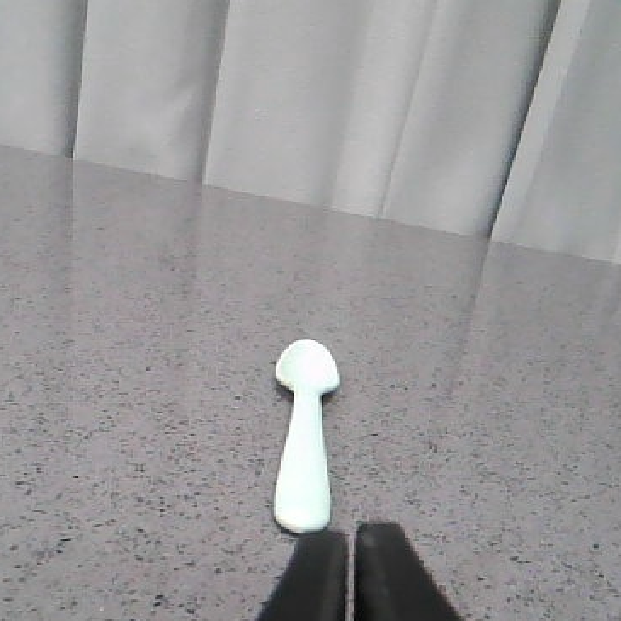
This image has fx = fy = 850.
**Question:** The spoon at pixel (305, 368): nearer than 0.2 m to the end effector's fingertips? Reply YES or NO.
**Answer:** NO

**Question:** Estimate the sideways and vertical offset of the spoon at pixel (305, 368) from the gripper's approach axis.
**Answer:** left by 0.014 m and down by 0.082 m

